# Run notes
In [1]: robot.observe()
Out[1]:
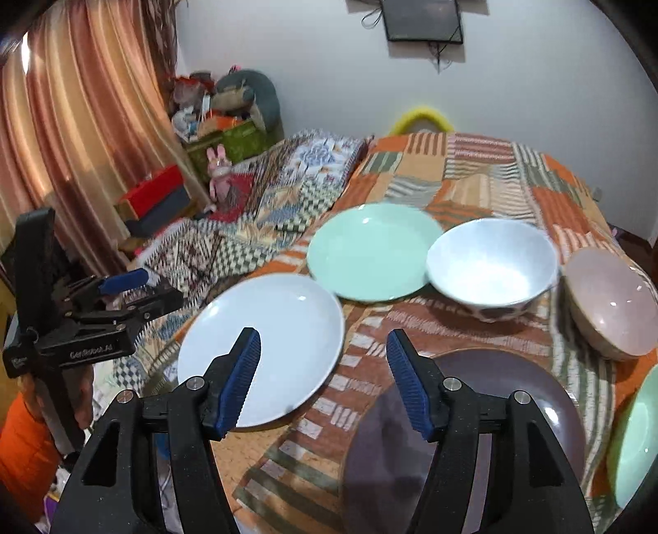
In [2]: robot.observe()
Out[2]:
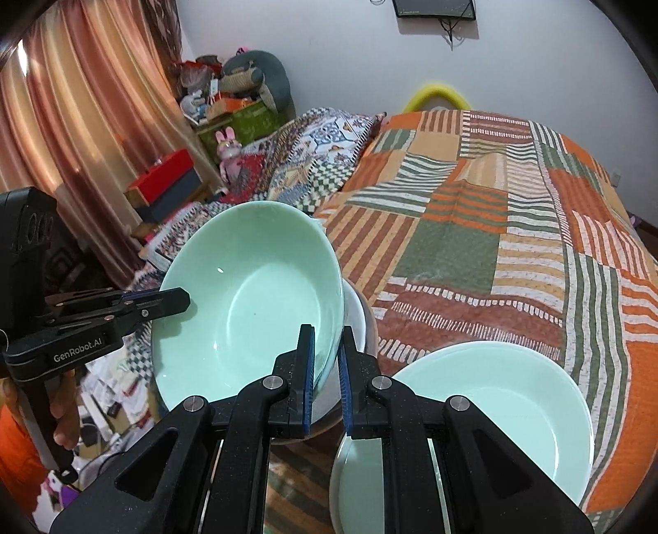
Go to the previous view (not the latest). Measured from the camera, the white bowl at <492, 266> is 9.9 in away.
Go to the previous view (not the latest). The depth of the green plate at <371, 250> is 13.3 in.
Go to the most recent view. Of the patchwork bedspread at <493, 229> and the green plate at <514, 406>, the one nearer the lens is the green plate.
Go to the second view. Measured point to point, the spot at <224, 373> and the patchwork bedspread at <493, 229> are 12.7 in apart.
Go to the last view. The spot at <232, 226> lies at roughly 6.7 in from the camera.
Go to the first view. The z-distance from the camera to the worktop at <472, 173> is 19.8 in.
